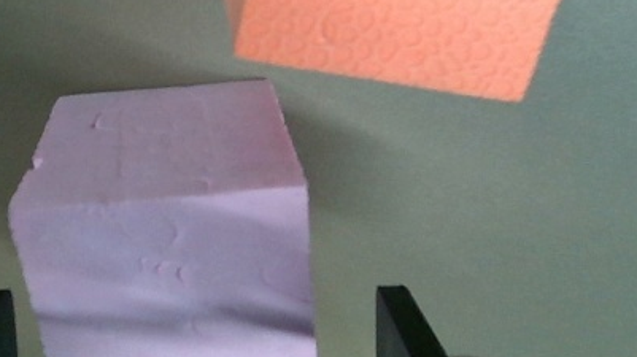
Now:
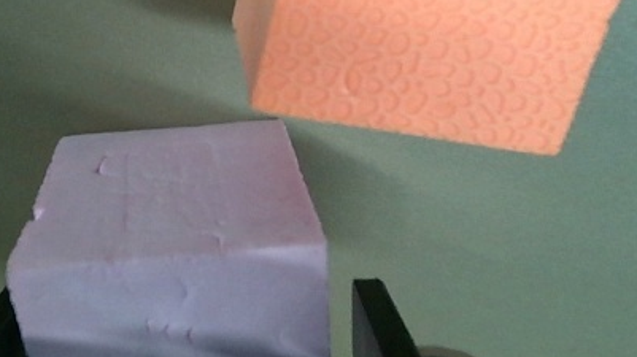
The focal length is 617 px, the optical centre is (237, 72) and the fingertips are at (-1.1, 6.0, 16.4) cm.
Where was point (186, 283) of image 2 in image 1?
[176, 223]
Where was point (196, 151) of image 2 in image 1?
[187, 108]
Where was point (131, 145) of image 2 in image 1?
[124, 103]
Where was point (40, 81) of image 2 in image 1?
[37, 44]
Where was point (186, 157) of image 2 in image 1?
[177, 113]
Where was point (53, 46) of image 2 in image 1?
[49, 10]
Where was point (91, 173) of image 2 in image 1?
[87, 128]
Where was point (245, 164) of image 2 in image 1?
[233, 118]
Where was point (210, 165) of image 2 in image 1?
[200, 120]
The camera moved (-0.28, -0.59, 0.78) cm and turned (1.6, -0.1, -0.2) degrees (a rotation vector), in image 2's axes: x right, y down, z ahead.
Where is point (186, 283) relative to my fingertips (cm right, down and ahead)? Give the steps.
Same point in image 1: (176, 223)
Lens distortion: small
Corrected for the turn = (176, 223) rotated by (-1.6, 0.1, 0.2) degrees = (176, 241)
Shift in y = 241 − 283 = -42 px
Pixels from centre = 241 − 72 = 169 px
Depth = (focal length × move down − pixels from centre × move ahead) / shift = (617 × (-0.59) − 169 × 0.78) / (-42) = (-364.03 − 131.82) / (-42) = -495.85 / (-42) = 11.8 cm
Right of the camera = (x − centre x) × depth / focal length = (186 − 237) × 11.8 / 617 = -1.0 cm
Down from the camera = (y − centre y) × depth / focal length = (283 − 72) × 11.8 / 617 = 4.0 cm
From the fingertips = (right, down, depth) − fingertips = (-1.0, 4.0, 11.8) − (-1.1, 6.0, 16.4) = (0.1, -2.0, -4.6) cm
Between the fingers? no
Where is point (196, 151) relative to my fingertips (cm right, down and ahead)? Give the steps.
Same point in image 1: (187, 108)
Lens distortion: small
Corrected for the turn = (187, 108) rotated by (-1.6, 0.1, 0.2) degrees = (188, 125)
Shift in y = 125 − 151 = -26 px
Pixels from centre = 125 − 72 = 53 px
Depth = (focal length × move down − pixels from centre × move ahead) / shift = (617 × (-0.59) − 53 × 0.78) / (-26) = (-364.03 − 41.34) / (-26) = -405.37 / (-26) = 15.6 cm
Right of the camera = (x − centre x) × depth / focal length = (196 − 237) × 15.6 / 617 = -1.0 cm
Down from the camera = (y − centre y) × depth / focal length = (151 − 72) × 15.6 / 617 = 2.0 cm
From the fingertips = (right, down, depth) − fingertips = (-1.0, 2.0, 15.6) − (-1.1, 6.0, 16.4) = (0.1, -4.0, -0.8) cm
Between the fingers? no
